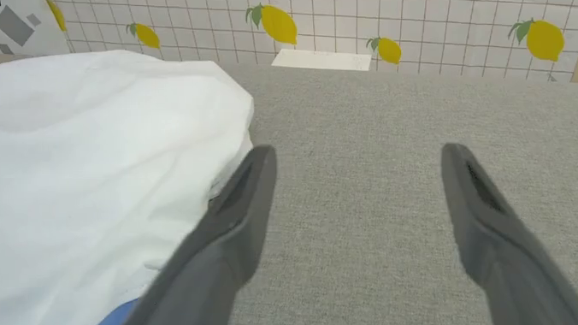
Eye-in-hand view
Q: Please report how much more distance separates the camera from the surface at (102, 17) than from the surface at (204, 128). In cm, please. Number only.
A: 79.7
Q: Please report how much more distance separates the camera from the surface at (244, 65) than from the garment @ (35, 178). In cm, please. Number only.
A: 21.2
Q: Please report how much more distance separates the camera from the surface at (334, 125) than from the surface at (43, 227). In cm, please. Number only.
A: 11.3
Q: depth of the surface at (103, 30)
In cm, please. Number only.
A: 109.0
Q: How far is the surface at (407, 16) from where the picture was taken in cm? Number only.
A: 86.4
